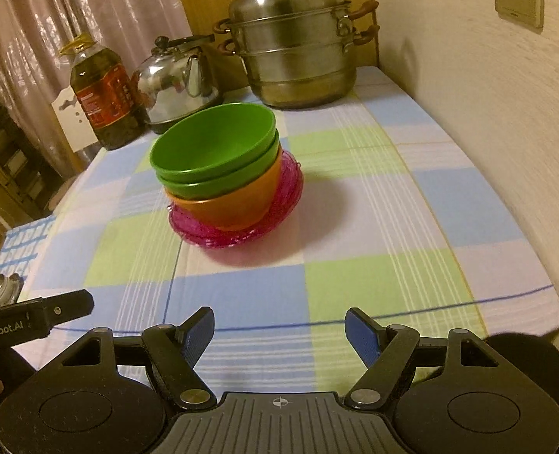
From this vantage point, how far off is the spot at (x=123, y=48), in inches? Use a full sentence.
From the viewpoint of this photo, the spot at (x=123, y=48) is 53in away.

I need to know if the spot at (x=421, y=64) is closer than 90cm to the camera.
yes

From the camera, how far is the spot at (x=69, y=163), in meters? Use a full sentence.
The distance between the lens and the spot at (x=69, y=163) is 1.88m.

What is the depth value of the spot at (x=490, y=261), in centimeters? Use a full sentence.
The z-distance from the camera to the spot at (x=490, y=261) is 27cm.

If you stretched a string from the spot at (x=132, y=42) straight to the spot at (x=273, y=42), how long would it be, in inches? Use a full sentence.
A straight line from the spot at (x=132, y=42) to the spot at (x=273, y=42) would be 56in long.

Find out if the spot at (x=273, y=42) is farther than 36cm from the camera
yes

